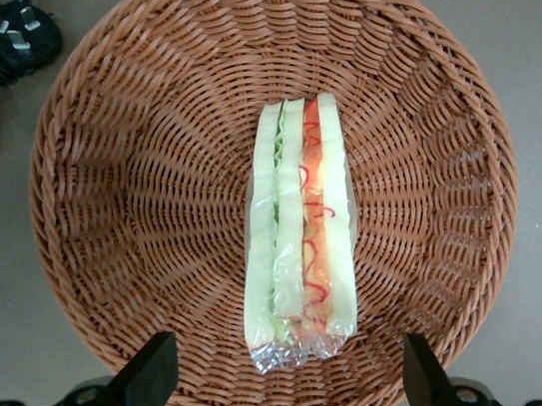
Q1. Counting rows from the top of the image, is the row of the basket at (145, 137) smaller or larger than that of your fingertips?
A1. smaller

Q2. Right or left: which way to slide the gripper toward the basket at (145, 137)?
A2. left

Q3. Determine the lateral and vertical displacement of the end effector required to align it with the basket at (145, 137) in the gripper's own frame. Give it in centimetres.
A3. left: 10.8 and up: 8.9

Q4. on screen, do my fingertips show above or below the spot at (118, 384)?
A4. above

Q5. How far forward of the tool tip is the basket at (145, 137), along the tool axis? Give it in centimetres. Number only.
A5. 11.7

